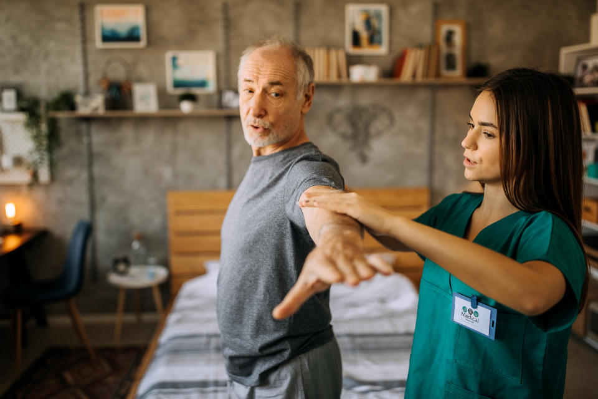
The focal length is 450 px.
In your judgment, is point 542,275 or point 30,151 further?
point 30,151

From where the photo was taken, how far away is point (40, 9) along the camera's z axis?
3439 mm

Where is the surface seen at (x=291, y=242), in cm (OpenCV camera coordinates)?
(-2, 10, 105)

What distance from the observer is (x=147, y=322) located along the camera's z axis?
12.3 feet

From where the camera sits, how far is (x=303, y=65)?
4.01ft

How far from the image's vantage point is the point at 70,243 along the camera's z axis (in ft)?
10.6

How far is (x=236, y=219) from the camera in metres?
1.19

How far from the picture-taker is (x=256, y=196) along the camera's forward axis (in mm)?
1160

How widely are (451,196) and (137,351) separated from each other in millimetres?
2857

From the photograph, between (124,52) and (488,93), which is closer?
(488,93)

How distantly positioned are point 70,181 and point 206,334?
1.95 meters

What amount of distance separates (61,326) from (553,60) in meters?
4.58

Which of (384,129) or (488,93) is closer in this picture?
(488,93)

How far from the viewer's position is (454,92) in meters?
3.69

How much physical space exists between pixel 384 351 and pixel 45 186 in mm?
2917

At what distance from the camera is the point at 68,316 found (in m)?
3.74

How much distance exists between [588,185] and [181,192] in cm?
329

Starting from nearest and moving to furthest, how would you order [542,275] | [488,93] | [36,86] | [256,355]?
[542,275] < [488,93] < [256,355] < [36,86]

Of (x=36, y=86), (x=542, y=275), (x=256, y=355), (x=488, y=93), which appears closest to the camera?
(x=542, y=275)

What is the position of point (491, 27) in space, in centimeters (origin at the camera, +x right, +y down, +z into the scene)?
(154, -138, 363)

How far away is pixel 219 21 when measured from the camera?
353 cm

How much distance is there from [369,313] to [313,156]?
1.91m

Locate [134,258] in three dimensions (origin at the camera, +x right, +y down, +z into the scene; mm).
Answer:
(-1339, 478, 3678)
